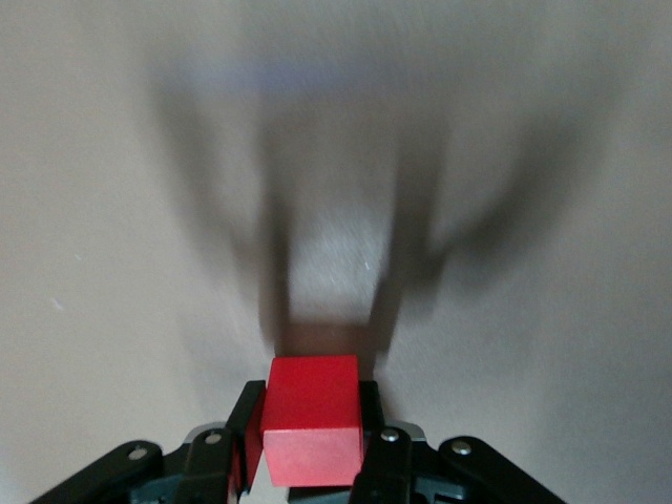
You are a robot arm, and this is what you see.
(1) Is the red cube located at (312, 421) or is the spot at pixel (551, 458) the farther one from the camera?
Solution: The spot at pixel (551, 458) lies farther out.
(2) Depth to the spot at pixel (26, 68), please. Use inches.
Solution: 4.8 in or so.
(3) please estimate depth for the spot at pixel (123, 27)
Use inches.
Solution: Maybe 4.5 in.
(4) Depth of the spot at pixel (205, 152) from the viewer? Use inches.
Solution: Around 5.1 in.
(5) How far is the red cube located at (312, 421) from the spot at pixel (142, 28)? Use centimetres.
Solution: ~13.2 cm
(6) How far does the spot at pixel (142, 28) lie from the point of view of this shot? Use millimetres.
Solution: Somewhere near 113 mm.
